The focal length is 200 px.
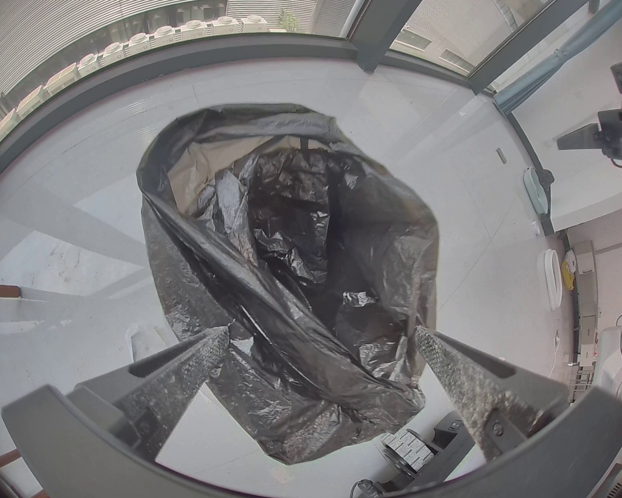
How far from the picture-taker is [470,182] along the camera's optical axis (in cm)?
65.7

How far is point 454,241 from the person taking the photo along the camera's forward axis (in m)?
0.552

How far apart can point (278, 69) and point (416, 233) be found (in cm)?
66.7

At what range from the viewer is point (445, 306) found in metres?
0.495

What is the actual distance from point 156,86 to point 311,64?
0.497 m

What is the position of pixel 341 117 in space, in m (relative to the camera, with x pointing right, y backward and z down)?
(0.089, -0.503, -0.382)

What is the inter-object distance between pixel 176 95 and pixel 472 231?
3.368ft

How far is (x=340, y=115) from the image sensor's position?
50.4 cm

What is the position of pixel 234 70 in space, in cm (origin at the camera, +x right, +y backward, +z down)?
(-22.8, -42.5, -51.3)

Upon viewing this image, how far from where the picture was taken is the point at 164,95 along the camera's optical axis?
0.353 m

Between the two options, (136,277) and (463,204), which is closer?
(136,277)

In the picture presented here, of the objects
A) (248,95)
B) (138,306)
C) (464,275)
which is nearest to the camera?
(138,306)

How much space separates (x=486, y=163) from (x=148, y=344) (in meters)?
1.449

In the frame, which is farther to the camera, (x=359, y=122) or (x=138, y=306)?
(x=359, y=122)

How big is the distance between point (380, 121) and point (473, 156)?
23.27 inches

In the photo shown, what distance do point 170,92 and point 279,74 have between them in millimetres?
320

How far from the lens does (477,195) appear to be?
65.8 centimetres

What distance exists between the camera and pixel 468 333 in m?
0.511

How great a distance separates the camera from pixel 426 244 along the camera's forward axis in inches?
4.92

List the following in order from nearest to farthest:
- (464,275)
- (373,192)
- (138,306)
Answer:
(373,192) < (138,306) < (464,275)

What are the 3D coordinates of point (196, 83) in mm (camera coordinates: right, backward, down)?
(-314, -385, -439)

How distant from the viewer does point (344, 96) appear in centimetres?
52.6

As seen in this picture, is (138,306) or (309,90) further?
(309,90)
